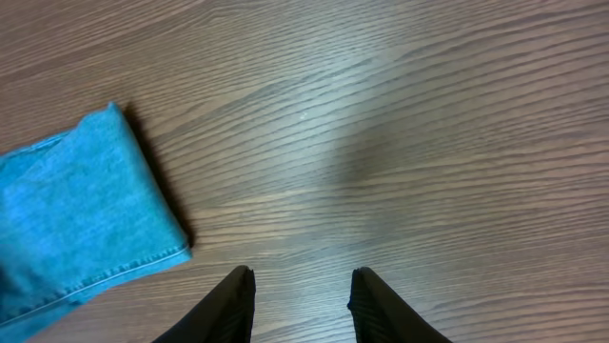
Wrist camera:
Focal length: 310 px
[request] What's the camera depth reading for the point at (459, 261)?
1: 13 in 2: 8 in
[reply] 1
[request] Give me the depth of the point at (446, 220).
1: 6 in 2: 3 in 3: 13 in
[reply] 3
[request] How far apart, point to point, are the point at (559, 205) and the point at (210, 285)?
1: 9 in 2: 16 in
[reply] 2
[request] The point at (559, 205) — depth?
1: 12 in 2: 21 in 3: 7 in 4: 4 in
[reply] 1
